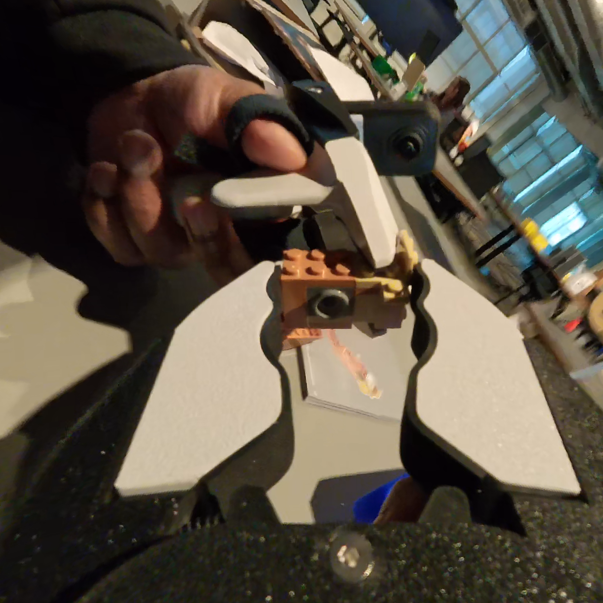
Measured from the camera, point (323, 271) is 12 cm away.
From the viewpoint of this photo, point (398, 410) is 31 cm away.
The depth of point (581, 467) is 6 cm.
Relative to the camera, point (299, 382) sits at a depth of 26 cm.
